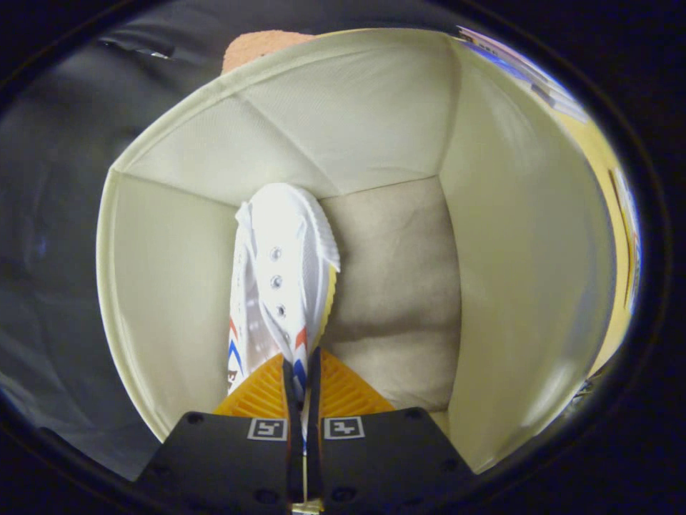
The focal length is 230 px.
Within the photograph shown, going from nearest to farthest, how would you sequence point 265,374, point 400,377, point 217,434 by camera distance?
point 217,434 < point 265,374 < point 400,377

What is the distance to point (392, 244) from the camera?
0.189m

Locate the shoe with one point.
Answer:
[278,275]

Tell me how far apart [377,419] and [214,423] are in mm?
58

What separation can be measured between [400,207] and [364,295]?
0.090 m

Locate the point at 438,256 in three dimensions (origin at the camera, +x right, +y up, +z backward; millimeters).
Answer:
(77, 2, -178)

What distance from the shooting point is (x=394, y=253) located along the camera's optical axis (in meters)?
0.190

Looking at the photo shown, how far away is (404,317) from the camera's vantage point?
0.193 meters

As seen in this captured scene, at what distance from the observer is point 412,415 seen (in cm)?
6.4

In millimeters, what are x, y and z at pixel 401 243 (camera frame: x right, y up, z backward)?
(48, 13, -186)

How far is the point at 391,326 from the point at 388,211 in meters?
0.113

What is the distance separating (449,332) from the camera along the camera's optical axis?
18.0cm

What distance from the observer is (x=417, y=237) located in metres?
0.182

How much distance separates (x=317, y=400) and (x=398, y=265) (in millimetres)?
135

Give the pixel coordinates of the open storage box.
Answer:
(520, 236)

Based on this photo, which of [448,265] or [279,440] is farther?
[448,265]

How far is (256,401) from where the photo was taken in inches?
3.08

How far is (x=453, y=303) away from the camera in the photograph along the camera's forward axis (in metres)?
0.177

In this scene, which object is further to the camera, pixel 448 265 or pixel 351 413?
pixel 448 265
